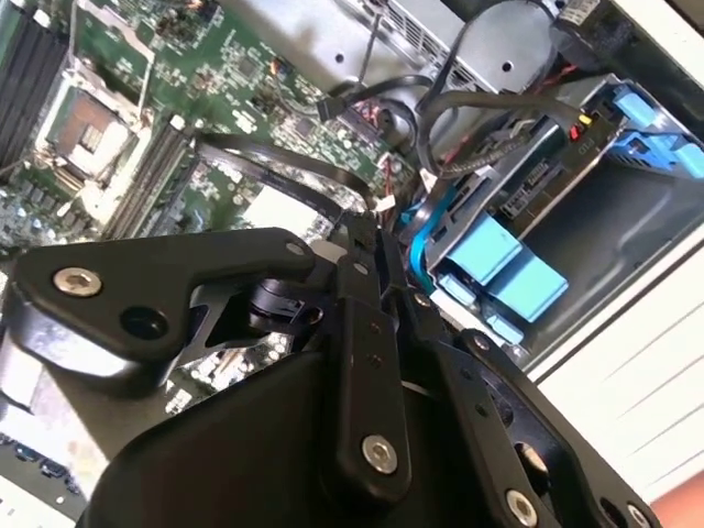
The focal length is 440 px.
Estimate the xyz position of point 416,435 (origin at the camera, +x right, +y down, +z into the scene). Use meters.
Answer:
(0.012, 0.031, 0.079)

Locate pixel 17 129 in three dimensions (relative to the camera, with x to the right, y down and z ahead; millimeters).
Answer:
(-270, -109, 349)

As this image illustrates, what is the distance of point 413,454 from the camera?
7.5 centimetres

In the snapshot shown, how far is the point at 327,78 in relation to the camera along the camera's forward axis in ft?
1.064

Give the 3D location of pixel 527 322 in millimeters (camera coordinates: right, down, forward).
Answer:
(86, 29, 210)

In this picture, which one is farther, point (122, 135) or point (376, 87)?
point (122, 135)

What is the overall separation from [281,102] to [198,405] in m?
0.292

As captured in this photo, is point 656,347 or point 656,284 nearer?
point 656,284

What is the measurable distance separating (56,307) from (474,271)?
17.3 centimetres

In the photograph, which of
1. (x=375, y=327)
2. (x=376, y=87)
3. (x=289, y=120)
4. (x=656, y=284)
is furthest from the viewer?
(x=289, y=120)

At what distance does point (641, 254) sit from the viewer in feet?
0.651

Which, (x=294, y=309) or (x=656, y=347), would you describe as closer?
(x=294, y=309)

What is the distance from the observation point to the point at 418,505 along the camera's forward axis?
0.066 metres

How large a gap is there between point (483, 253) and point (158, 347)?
0.163 meters

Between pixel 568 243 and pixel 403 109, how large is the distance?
14.4 centimetres

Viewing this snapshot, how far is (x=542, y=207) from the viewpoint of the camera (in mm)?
196

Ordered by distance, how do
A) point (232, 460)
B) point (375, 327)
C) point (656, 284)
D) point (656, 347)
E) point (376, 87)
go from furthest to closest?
point (656, 347) > point (376, 87) > point (656, 284) > point (375, 327) > point (232, 460)

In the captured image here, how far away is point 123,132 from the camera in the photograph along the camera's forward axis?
338 millimetres

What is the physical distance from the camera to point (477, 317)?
21.3 cm

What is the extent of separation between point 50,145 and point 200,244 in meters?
0.346

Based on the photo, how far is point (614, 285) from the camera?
0.199 metres

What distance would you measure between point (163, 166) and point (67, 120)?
8.9 cm

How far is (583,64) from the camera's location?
0.650 ft
